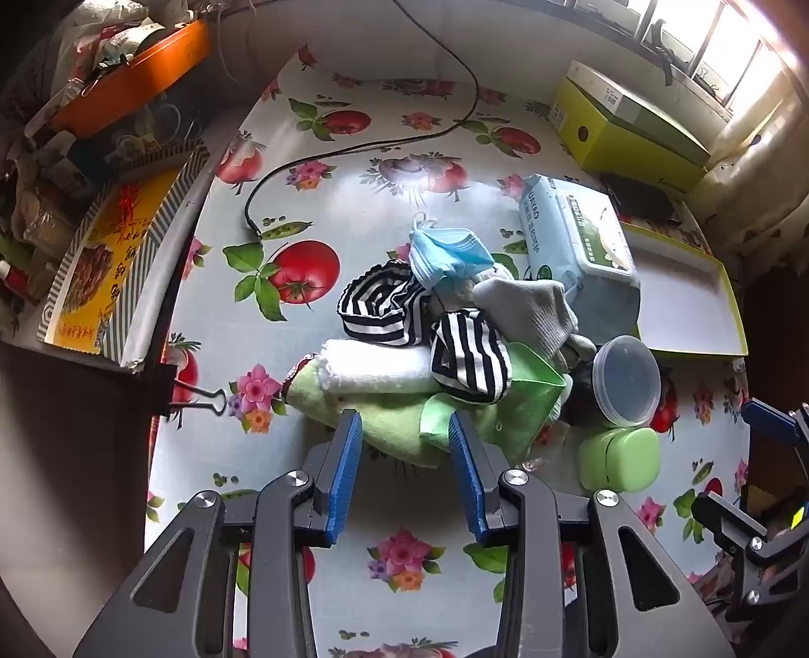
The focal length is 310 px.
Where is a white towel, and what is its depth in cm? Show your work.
Pixel: (374, 370)
Endpoints: (321, 368), (429, 364)
Size in the image = sqrt((429 - 321)**2 + (368 - 364)**2) = 108 px
Real size ~ 6.8 cm
Distance = focal length * real size / size in the image = 310 * 6.8 / 108 = 19.5 cm
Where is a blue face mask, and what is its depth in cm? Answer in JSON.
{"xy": [450, 253], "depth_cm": 21.4}
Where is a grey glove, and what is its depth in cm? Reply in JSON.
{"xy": [531, 314], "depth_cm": 18.2}
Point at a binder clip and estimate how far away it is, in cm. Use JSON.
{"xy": [197, 400], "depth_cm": 23.0}
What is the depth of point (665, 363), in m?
0.256
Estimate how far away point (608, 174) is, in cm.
34.3
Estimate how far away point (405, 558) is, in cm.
19.8
